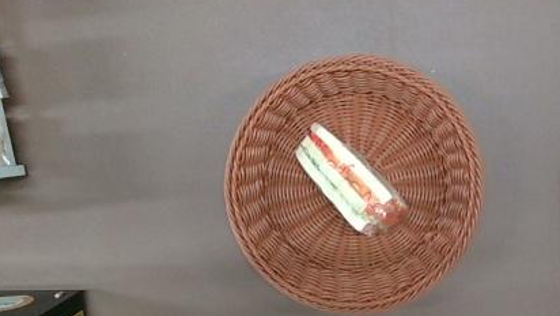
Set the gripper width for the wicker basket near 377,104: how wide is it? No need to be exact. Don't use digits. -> two hundred seventy-one millimetres
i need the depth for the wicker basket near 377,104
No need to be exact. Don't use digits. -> five hundred ninety-five millimetres
